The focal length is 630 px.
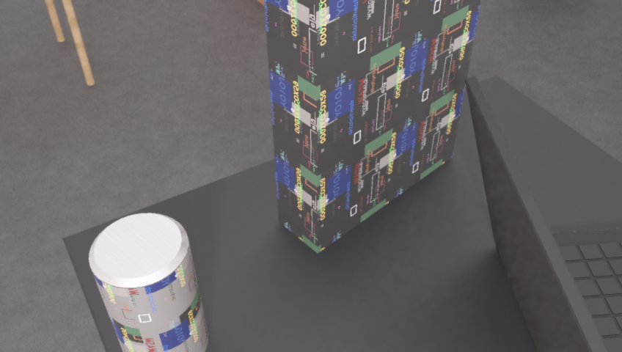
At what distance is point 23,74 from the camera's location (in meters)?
2.46

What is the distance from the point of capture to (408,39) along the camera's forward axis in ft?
1.65

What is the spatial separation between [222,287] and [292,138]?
146 mm

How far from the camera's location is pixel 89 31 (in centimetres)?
269.9

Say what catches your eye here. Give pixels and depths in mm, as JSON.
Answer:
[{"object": "can", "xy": [149, 284], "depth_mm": 407}]

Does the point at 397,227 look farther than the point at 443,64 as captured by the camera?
Yes

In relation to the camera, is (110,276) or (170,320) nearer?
(110,276)

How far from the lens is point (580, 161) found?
666 mm

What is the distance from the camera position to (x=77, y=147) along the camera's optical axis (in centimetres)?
213.4

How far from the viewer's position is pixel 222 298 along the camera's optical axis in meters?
0.54

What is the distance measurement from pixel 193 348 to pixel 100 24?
2536 millimetres

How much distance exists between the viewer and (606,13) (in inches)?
108.97

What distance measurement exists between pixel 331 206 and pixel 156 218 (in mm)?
167

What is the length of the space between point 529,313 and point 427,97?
8.15 inches

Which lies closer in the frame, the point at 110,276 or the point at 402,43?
the point at 110,276

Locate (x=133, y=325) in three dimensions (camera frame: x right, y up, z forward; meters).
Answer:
(-0.121, -0.102, 0.433)

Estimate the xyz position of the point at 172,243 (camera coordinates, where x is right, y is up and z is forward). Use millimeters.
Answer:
(-93, -45, 426)

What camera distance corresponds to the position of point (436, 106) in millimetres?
591
